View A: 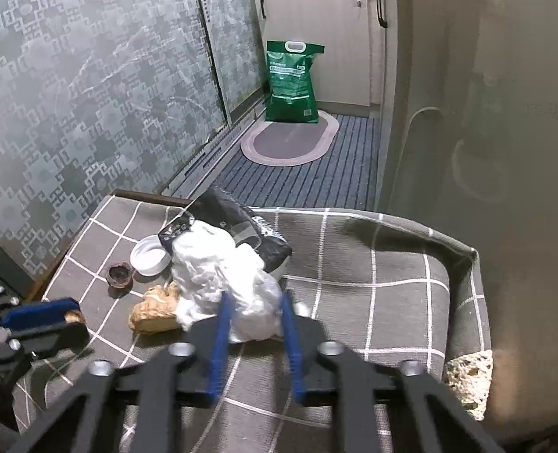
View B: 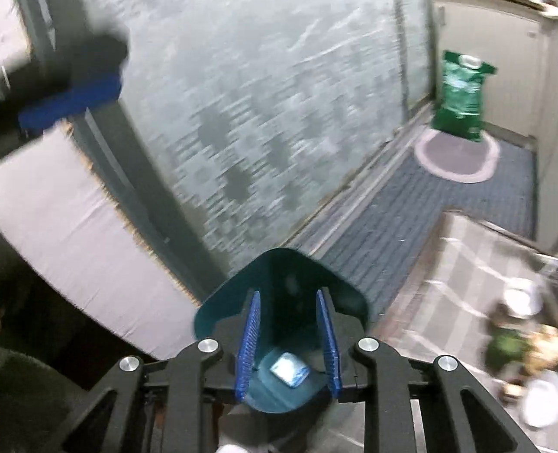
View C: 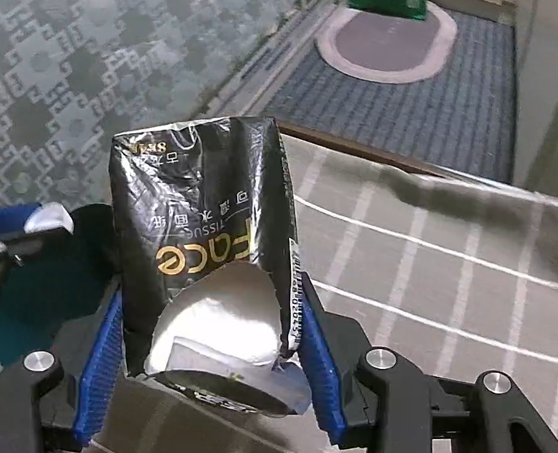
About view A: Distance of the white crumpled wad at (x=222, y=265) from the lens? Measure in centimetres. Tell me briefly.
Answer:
12.3 cm or so.
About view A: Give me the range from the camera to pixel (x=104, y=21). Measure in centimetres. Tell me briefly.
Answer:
38.9 cm from the camera.
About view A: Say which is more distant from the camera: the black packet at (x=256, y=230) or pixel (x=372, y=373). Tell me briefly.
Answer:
The more distant is the black packet at (x=256, y=230).
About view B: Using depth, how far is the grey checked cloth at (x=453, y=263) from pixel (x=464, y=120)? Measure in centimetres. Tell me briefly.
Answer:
Straight line: 119.1 cm.
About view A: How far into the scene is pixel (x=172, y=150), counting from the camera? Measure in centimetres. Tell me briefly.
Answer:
The depth is 77.3 cm.
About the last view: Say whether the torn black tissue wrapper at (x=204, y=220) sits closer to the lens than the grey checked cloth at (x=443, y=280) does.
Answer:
Yes.
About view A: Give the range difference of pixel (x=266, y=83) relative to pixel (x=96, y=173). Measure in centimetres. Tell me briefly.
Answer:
86.6 cm behind.
